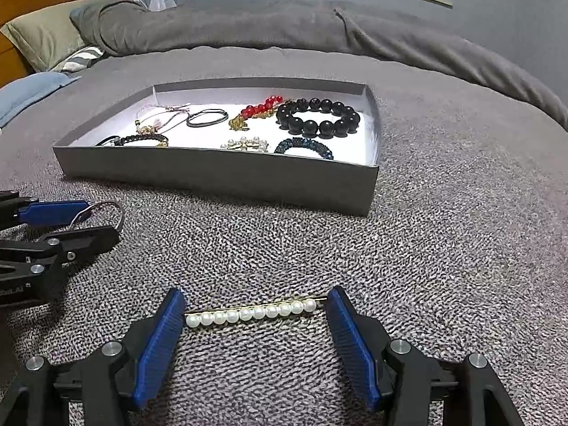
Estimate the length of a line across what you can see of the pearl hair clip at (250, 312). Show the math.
Actual span ≈ 5.8 cm
Edges: (185, 320), (318, 304)
Span in the image = √((318 - 185)² + (320 - 304)²) = 134 px
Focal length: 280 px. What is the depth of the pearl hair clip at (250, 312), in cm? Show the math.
Distance from the camera = focal length · actual span / span in the image = 280 · 5.8 / 134 = 12.1 cm
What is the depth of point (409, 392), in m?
0.053
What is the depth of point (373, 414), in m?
0.082
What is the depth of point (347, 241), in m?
0.149
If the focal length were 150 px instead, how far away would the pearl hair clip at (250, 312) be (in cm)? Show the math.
Distance from the camera = focal length · actual span / span in the image = 150 · 5.8 / 134 = 6.5 cm
